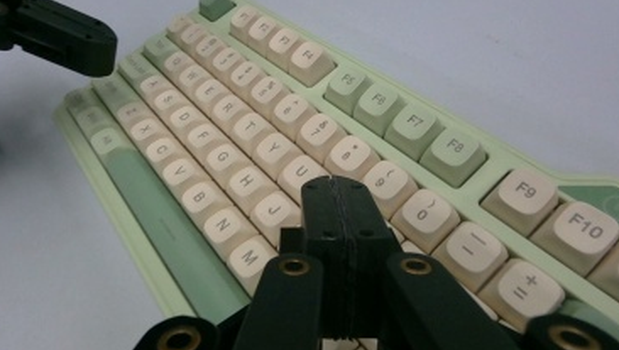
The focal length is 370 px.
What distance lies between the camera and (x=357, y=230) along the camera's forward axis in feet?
0.26

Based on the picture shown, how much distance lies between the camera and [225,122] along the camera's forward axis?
17.8cm

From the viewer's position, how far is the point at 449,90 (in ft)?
0.68

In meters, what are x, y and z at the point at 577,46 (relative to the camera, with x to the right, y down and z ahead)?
(0.149, -0.072, 0.209)

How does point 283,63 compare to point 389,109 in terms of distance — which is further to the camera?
point 283,63

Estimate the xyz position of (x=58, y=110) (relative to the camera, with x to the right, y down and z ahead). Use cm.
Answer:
(-15.3, -3.9, 21.9)

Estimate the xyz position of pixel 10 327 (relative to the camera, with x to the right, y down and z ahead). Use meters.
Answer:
(-0.140, 0.072, 0.166)

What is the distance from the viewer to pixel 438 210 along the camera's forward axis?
0.13m

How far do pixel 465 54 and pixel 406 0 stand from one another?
6.9cm

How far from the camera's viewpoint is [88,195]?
205 mm

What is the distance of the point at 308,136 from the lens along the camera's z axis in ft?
0.52

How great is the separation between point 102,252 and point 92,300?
0.02m

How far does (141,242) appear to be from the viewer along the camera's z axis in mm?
154

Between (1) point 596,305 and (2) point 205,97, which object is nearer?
(1) point 596,305

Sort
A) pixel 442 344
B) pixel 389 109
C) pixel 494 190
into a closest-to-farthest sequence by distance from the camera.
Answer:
pixel 442 344 → pixel 494 190 → pixel 389 109

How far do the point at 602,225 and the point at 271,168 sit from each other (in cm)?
11.6

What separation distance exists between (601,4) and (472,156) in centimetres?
17.4

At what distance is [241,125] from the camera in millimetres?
173

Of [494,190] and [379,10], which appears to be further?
[379,10]

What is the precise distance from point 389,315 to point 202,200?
0.11 metres

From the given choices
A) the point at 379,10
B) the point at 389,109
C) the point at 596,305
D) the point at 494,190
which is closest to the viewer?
the point at 596,305

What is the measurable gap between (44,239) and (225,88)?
127 millimetres

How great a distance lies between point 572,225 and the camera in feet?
0.38
